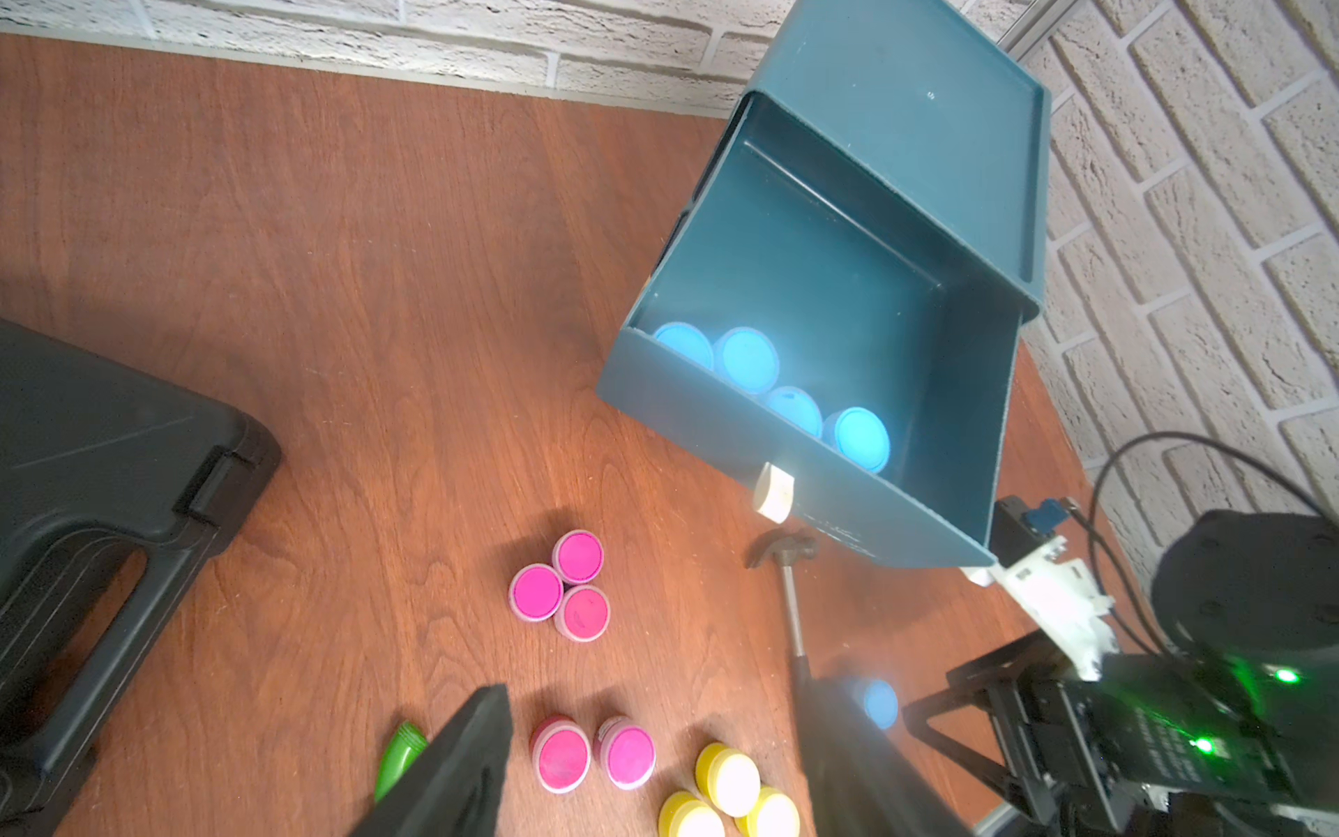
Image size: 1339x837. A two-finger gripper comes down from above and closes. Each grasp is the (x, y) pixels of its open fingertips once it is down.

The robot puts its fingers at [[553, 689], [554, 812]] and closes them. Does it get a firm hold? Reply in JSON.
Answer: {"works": true}

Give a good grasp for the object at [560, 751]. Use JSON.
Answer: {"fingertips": [[524, 819], [584, 682]]}

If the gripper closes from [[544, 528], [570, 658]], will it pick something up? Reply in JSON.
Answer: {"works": true}

